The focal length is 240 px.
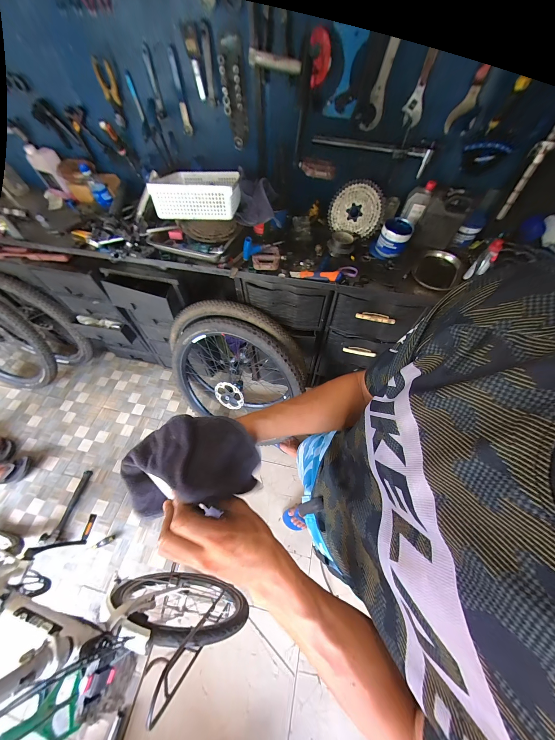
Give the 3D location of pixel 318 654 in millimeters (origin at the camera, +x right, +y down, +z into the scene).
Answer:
(44, 304, 261)

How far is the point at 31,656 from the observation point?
529mm

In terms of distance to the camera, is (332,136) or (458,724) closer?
(458,724)

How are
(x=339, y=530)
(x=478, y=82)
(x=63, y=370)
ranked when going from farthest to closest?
(x=63, y=370), (x=478, y=82), (x=339, y=530)

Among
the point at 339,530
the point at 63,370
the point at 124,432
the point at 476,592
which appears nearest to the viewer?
the point at 476,592

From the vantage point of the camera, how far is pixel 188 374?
4.283ft

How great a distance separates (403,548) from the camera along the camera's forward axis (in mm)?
224

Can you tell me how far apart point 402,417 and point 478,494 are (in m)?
0.081

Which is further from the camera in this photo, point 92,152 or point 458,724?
point 92,152

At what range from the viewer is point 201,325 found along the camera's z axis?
41.84 inches

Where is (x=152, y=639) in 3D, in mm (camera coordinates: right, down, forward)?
(-340, 733, 664)

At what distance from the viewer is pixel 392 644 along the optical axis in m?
0.234

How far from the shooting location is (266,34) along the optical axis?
0.656 metres

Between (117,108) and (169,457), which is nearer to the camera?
(169,457)

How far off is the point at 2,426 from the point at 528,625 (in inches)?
87.73

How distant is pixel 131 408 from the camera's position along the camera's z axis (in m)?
1.537

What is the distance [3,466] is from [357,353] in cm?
189.7

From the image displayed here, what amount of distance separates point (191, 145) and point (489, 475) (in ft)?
4.117

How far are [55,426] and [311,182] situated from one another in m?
1.846

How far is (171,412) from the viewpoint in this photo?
1540 mm

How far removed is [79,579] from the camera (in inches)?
43.42

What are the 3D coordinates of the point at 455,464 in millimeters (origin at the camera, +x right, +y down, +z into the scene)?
(131, 70, 180)

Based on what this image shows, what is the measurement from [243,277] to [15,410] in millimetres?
1733
